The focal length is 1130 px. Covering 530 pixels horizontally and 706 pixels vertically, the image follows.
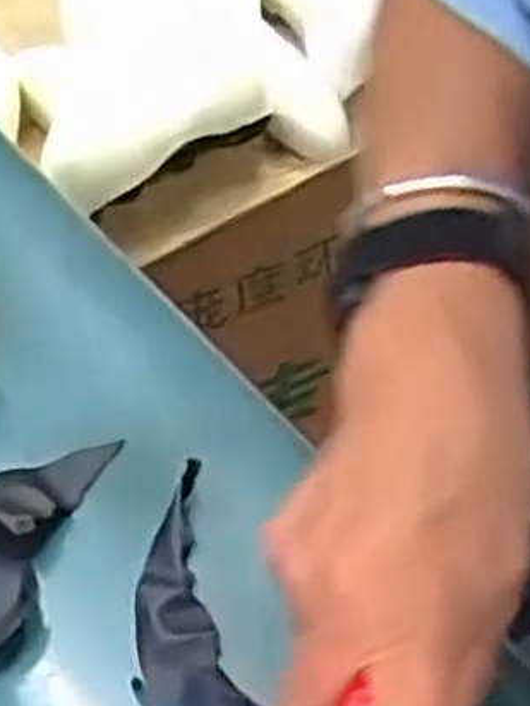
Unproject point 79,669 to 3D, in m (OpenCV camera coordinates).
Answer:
(-0.068, 0.116, 0.406)

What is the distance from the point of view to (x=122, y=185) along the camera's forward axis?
2.372ft

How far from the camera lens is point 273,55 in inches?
34.95

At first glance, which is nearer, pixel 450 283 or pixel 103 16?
pixel 450 283

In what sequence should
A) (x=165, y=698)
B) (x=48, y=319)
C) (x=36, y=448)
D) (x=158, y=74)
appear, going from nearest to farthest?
(x=165, y=698), (x=36, y=448), (x=48, y=319), (x=158, y=74)

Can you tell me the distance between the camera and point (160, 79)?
87.4 cm

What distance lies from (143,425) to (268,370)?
0.573m

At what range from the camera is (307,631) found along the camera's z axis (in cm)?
29.9

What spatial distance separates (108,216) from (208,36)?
212 mm

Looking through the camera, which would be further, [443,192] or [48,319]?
[48,319]

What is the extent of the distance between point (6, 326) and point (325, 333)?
22.04 inches

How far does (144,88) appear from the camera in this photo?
33.68 inches

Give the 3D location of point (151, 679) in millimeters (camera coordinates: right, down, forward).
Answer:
(-39, 112, 379)

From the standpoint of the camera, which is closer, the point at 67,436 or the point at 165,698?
the point at 165,698

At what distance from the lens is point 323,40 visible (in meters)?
0.863

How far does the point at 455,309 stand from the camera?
33.2 cm

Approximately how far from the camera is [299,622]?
0.301m

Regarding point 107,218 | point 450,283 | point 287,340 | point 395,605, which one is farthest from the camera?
point 287,340

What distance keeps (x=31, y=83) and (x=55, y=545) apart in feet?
1.792

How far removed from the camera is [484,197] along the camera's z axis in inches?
14.16

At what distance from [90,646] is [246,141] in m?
0.485

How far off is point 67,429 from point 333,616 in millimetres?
209

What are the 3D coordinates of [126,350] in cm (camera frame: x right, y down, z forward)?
(-6.0, -0.1, 49.4)
